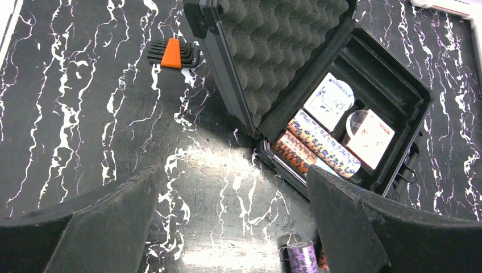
How far is the purple chip roll seen at [298, 261] in front of your fingers, counting only the gripper's forward direction? -> ~8 millimetres
How far should the hand move laterally to line up with the purple chip roll seen at [298, 261]? -> right 92 millimetres
